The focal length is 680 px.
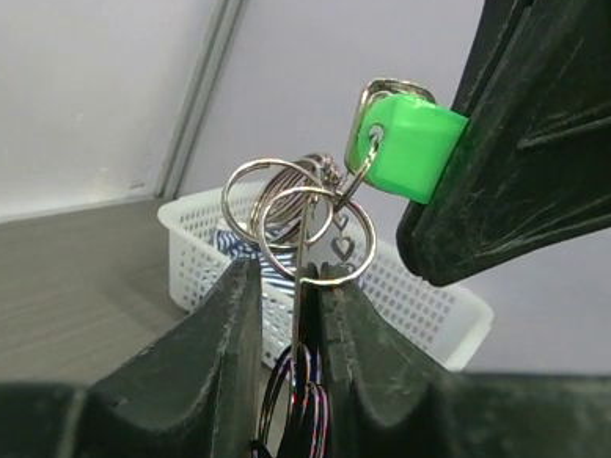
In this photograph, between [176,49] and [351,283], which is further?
[176,49]

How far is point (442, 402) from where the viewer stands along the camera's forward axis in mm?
37

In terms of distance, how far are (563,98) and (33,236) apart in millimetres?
738

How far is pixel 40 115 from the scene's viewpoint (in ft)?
2.606

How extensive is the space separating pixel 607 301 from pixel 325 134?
403 mm

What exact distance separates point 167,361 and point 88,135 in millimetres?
838

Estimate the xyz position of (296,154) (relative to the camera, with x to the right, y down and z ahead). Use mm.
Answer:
(-13, -105, 944)

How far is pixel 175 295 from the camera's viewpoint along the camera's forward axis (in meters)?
0.765

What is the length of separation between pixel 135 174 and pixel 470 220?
89.0 cm

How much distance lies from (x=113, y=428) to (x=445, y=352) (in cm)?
81.2

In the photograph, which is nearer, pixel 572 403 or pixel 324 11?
pixel 572 403

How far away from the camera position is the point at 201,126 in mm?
1018

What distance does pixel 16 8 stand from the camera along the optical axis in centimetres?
69.4

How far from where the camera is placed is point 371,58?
864 mm

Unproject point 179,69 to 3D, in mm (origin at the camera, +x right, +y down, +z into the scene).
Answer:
(-178, -226, 947)

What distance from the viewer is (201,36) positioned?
0.947m

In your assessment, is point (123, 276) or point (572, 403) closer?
point (572, 403)

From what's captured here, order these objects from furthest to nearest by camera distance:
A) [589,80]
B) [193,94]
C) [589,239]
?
[193,94] > [589,239] > [589,80]

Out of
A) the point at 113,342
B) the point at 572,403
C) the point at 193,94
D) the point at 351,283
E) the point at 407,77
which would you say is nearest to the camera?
the point at 572,403

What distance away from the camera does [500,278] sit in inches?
32.35

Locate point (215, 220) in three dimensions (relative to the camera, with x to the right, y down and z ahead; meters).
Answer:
(-0.109, -0.011, 0.826)

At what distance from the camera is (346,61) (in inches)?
34.80

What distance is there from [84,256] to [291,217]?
2.255 feet
